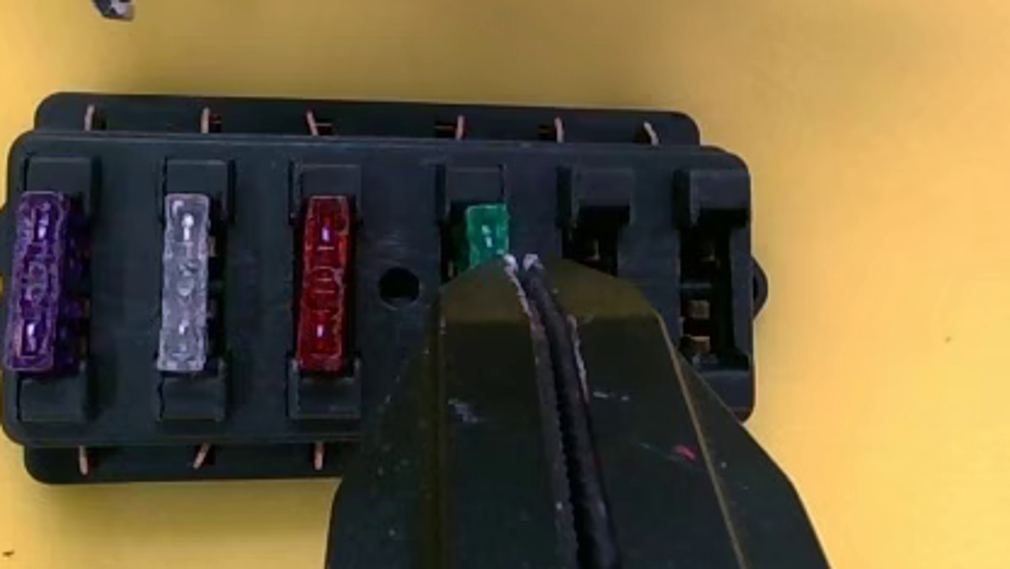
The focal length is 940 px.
[request] I'd like the real length of the purple fuse seen at (x=42, y=345), please. Give it in m.
[reply] 0.020 metres
